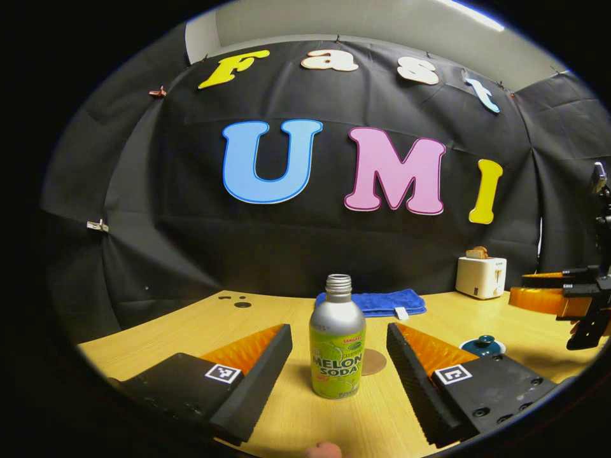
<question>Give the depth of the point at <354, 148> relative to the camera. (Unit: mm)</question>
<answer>627 mm</answer>
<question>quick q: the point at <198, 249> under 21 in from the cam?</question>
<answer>no</answer>
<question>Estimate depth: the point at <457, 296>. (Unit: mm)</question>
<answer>596 mm</answer>
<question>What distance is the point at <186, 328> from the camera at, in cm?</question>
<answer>38.2 cm</answer>
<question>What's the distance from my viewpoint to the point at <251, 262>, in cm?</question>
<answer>68.4 cm</answer>
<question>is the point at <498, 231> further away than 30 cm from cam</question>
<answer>yes</answer>
